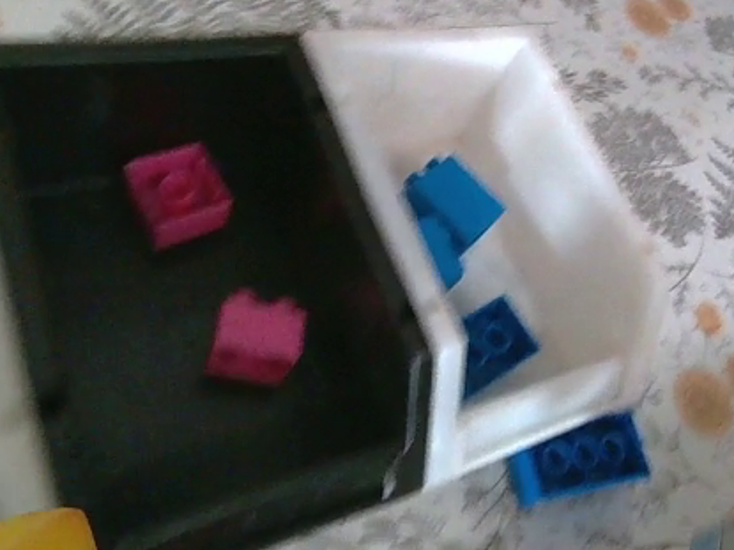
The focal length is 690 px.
- If a tape measure were stretched from the blue brick located at <443, 191> to the magenta-pink lego located at <183, 200>, which way would it unroll in the image, left or right?
- left
- Which edge should a side-to-side scan start from, left or right, if the blue brick located at <443, 191> is meant to come after the magenta-pink lego located at <183, 200>?
- left
- Of two statements, 'the black tray located at <191, 469> is left of the centre' and 'the black tray located at <191, 469> is right of the centre', which is true, the second or the first?
- the first
